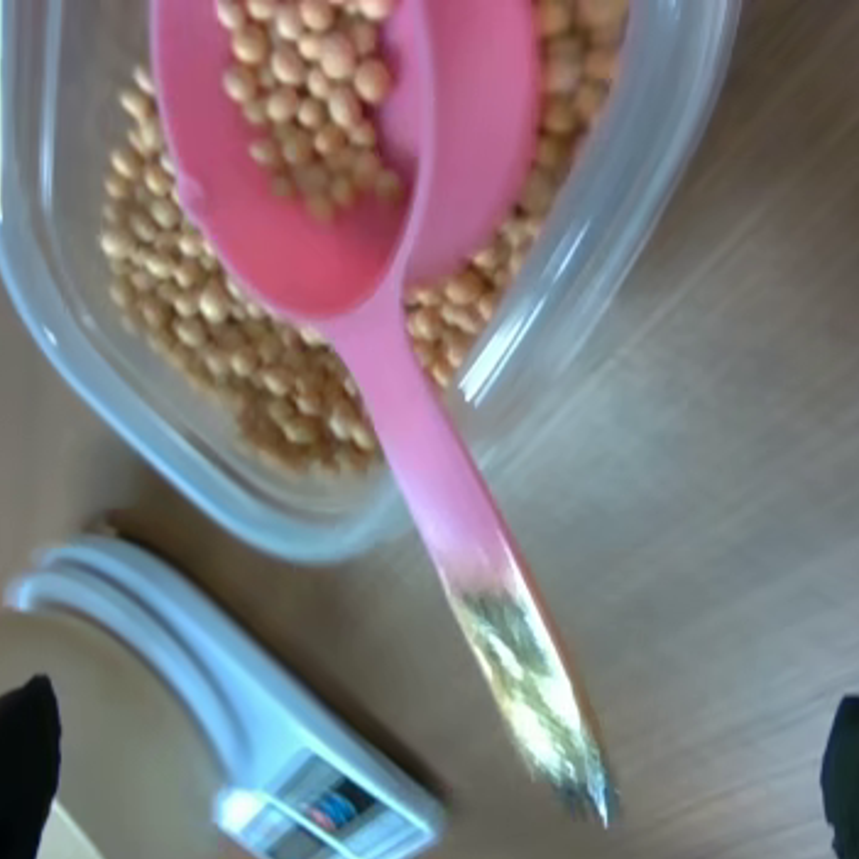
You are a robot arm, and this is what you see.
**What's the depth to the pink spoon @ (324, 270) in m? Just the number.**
0.147

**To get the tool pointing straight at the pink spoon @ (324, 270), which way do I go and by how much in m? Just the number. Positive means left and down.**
+0.023, -0.038

